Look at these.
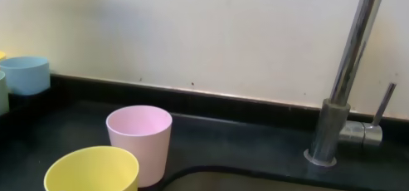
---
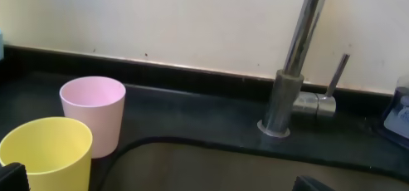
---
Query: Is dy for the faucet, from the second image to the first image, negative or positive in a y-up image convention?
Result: negative
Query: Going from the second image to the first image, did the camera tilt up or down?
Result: up
